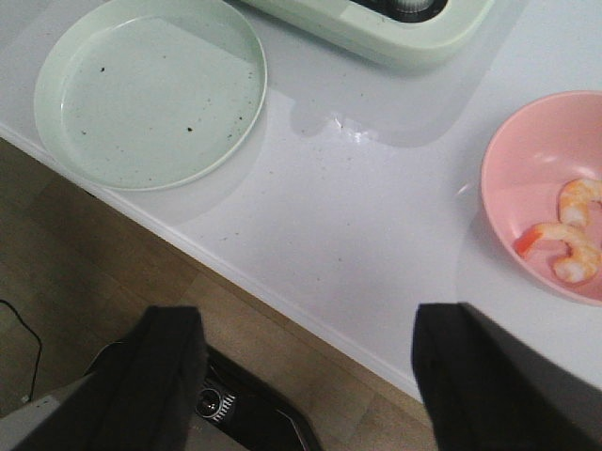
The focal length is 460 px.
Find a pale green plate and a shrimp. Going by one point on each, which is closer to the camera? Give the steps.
Pale green plate: pixel (151, 86), depth: about 38.3 cm
Shrimp: pixel (579, 192), depth: about 32.1 cm
Depths: 32.1 < 38.3
Closer to the camera: shrimp
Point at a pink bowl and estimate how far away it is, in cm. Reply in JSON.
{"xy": [548, 145], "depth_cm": 31.6}
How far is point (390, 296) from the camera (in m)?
0.32
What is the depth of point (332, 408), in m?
1.04
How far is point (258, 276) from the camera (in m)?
0.33
